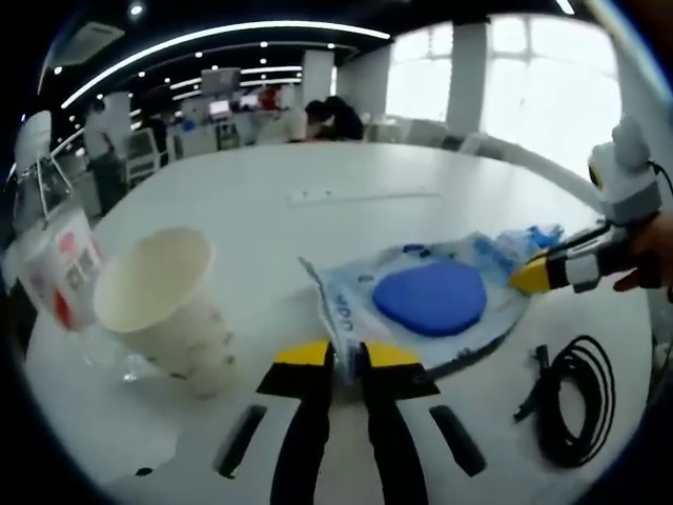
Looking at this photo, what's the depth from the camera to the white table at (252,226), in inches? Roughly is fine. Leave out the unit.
10
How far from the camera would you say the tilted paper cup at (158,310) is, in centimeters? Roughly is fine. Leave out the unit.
6
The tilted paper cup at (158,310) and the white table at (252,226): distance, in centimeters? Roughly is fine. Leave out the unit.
21
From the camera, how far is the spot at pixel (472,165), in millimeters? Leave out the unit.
764
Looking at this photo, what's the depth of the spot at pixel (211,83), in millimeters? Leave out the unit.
1885
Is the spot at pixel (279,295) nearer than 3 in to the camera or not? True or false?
False
